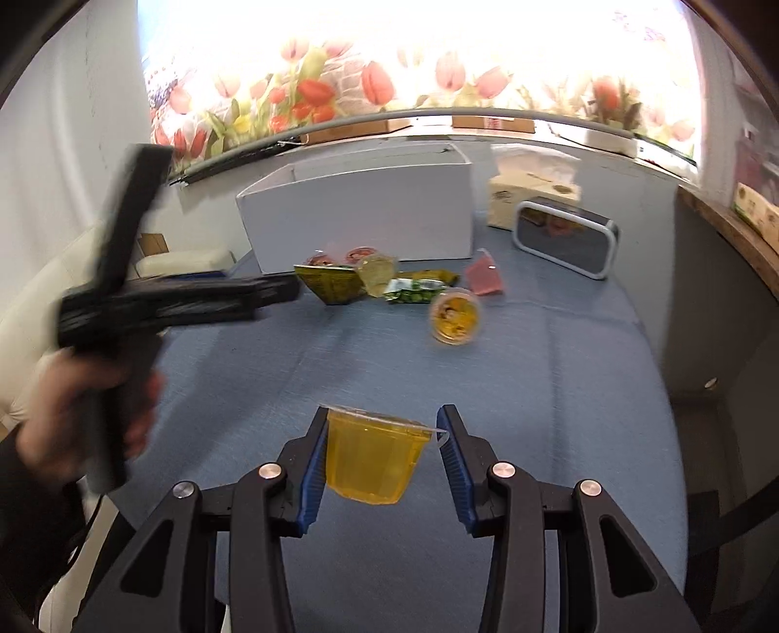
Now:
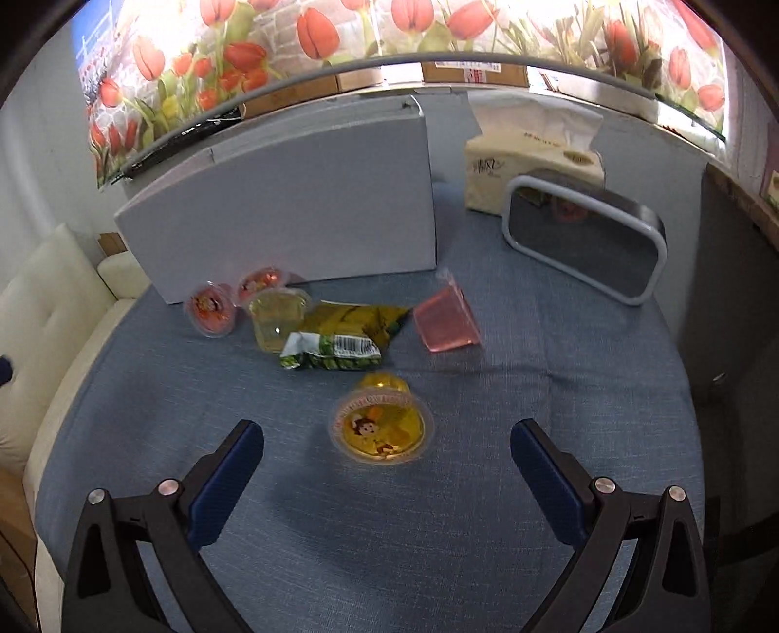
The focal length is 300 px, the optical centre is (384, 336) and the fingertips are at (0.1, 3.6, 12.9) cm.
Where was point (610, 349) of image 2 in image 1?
[583, 300]
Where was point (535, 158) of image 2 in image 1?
[534, 190]
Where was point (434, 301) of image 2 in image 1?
[477, 265]
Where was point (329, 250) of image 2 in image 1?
[405, 240]
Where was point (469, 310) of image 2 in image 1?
[498, 271]
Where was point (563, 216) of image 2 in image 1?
[555, 231]
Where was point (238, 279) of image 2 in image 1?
[344, 252]
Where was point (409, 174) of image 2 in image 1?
[461, 196]
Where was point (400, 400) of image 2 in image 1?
[468, 297]
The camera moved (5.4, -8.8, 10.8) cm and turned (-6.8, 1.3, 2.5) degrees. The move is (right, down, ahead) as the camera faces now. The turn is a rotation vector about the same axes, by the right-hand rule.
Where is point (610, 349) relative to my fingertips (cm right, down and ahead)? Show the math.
Match in image 1: (583, 300)
Lens distortion: too large to triangulate
Estimated depth ≈ 15.7 cm
Right of the camera ≈ 15.0 cm
Down from the camera ≈ 0.9 cm
From the fingertips = (right, down, depth) - fingertips = (15.0, 0.9, 15.7) - (0.1, 3.6, 12.9) = (14.9, -2.7, 2.8) cm
Would closing now pinch that exact spot? no
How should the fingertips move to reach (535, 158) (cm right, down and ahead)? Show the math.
Match in image 1: (534, 190)
Lens distortion: too large to triangulate
Estimated depth ≈ 20.5 cm
Right of the camera ≈ 13.4 cm
Down from the camera ≈ -15.7 cm
From the fingertips = (right, down, depth) - fingertips = (13.4, -15.7, 20.5) - (0.1, 3.6, 12.9) = (13.3, -19.3, 7.6) cm
Would closing now pinch that exact spot? no
